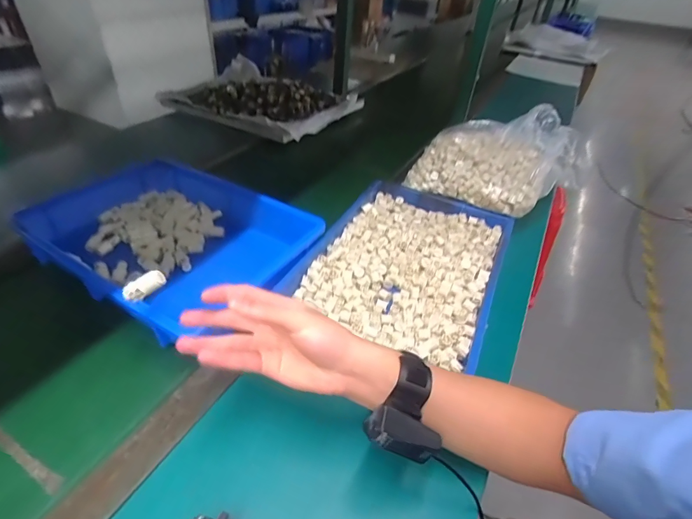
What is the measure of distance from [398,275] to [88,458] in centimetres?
45.7

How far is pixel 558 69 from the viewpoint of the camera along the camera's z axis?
2.05 m

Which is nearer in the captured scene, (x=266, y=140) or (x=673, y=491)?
(x=673, y=491)

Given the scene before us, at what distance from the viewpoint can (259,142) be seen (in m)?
1.01

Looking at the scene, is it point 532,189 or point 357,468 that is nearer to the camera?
point 357,468

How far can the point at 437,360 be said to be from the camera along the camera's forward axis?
47.7 cm

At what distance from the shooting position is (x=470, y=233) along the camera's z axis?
726 millimetres

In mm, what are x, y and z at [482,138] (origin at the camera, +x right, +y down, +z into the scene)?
(283, -250, 786)

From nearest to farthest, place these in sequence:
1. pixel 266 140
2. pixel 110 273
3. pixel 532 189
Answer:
pixel 110 273
pixel 532 189
pixel 266 140

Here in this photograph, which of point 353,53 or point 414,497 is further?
point 353,53

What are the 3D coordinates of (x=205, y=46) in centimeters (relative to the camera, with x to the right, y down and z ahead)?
(-87.9, -133.8, 237.8)

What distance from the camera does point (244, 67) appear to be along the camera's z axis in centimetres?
145.9

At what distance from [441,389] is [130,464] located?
1.087 feet

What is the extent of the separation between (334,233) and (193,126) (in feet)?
2.33

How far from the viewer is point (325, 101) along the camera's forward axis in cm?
117.4

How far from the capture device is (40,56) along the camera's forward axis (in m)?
2.09

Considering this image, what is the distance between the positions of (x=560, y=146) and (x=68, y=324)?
3.075 feet

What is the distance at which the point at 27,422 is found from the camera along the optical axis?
42.4 centimetres

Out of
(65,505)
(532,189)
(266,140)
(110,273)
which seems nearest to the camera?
(65,505)

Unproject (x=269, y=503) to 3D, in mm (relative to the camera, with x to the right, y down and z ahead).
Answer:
(-75, 238, 370)

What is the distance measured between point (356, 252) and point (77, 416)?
1.389 feet

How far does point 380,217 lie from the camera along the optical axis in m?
0.73

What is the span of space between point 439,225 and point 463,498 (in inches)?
18.87
